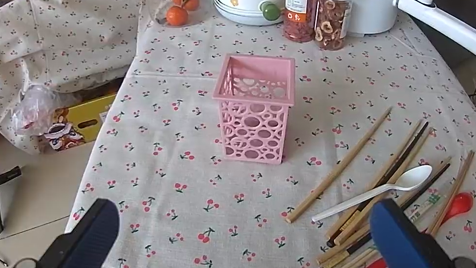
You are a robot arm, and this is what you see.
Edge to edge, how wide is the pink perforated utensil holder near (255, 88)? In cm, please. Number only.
6.7
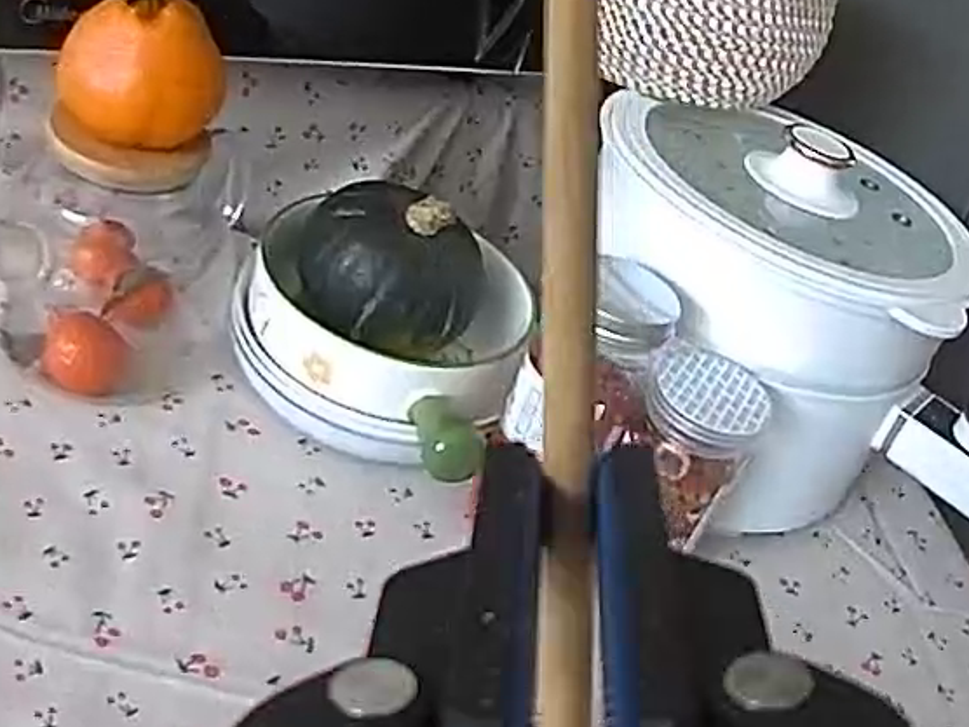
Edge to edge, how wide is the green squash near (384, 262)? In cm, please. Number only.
9.9
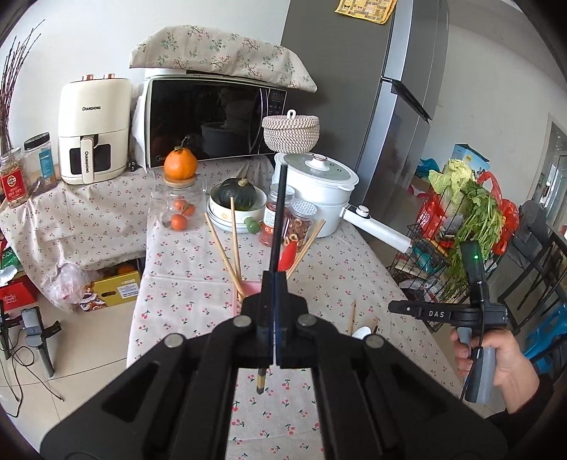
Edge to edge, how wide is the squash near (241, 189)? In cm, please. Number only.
9.7
